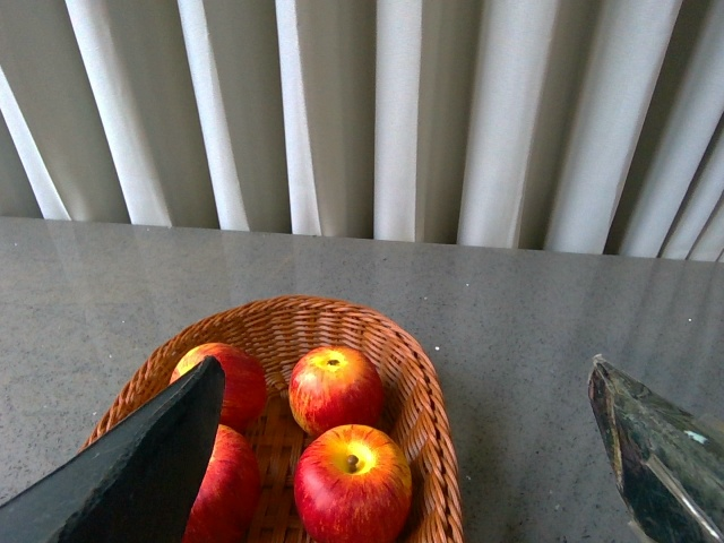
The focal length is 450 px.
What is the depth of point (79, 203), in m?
0.725
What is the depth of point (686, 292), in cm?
56.8
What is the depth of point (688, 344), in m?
0.484
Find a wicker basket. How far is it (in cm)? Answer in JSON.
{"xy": [277, 328], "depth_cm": 42.6}
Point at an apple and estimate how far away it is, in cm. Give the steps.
Position in the image: (353, 480)
Endpoints: (294, 483), (411, 483)
Size in pixels = 411 - 294 = 117 px
Actual size ≈ 6.8 cm
Distance from the camera = focal length · actual size / size in pixels = 450 · 6.8 / 117 = 26.2 cm
